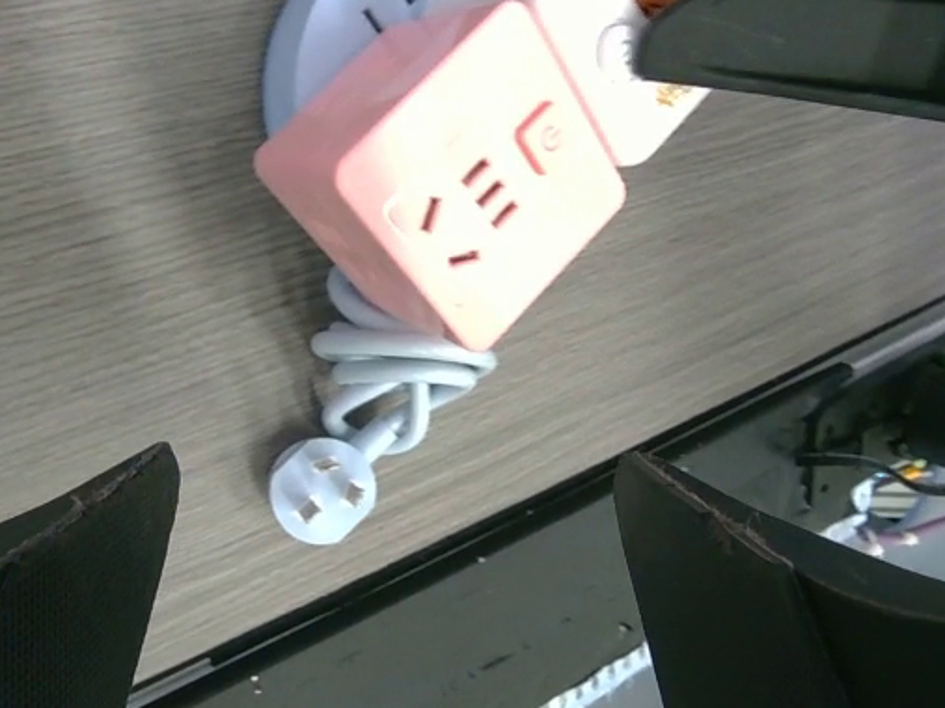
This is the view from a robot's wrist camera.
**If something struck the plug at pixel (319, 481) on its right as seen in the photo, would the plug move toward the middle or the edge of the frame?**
The edge.

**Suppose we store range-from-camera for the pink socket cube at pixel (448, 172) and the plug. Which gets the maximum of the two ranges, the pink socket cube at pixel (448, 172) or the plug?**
The plug.

